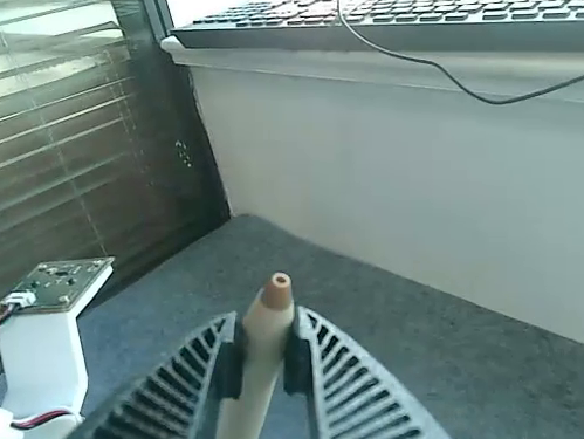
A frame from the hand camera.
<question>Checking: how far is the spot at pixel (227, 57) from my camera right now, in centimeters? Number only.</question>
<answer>59.6</answer>
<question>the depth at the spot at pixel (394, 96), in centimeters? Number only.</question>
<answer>49.4</answer>
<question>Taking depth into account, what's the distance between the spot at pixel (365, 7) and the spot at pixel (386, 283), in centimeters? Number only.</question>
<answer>29.6</answer>
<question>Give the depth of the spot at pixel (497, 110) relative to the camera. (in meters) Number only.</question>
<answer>0.427</answer>
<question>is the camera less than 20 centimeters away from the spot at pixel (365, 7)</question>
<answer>no</answer>
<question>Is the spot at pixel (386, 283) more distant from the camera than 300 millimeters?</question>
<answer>yes</answer>
